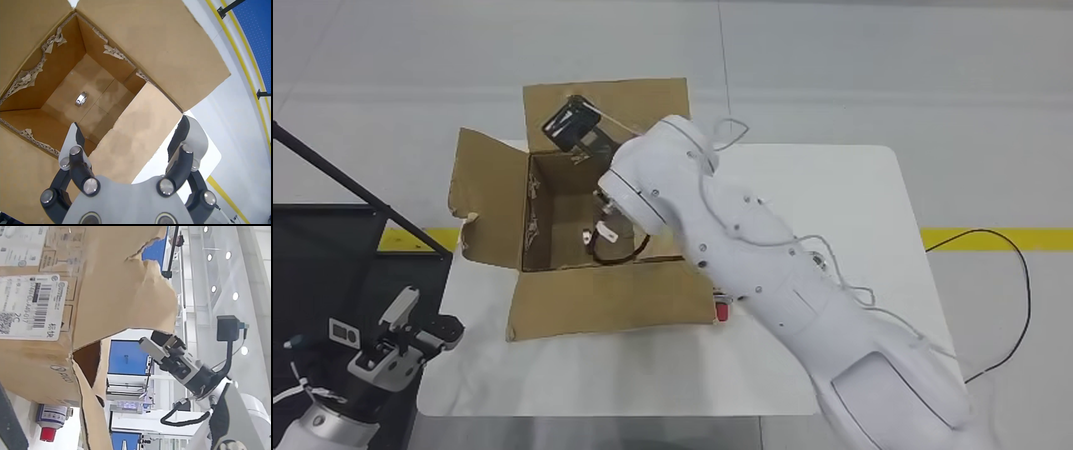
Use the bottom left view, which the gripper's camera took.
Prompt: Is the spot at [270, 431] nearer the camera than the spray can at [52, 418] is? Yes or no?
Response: Yes

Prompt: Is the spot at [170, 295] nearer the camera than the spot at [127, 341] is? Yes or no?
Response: Yes

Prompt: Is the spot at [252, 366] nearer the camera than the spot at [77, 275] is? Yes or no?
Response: No

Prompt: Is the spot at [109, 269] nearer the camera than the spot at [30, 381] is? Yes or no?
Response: Yes

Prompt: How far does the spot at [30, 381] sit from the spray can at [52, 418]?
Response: 20.7 centimetres

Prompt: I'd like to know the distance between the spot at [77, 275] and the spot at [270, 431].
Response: 37.3 centimetres

